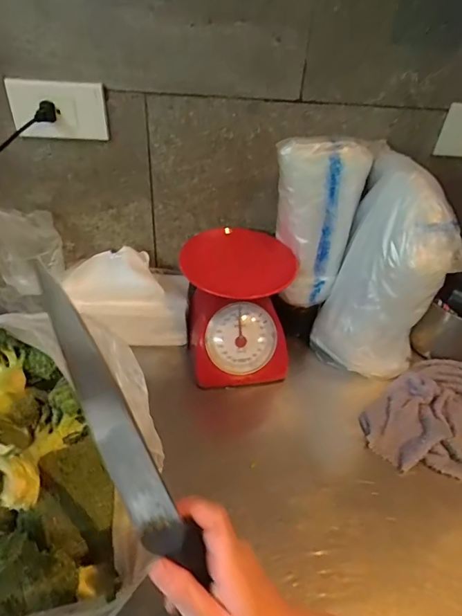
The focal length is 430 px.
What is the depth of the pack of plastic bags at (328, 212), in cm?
61.1
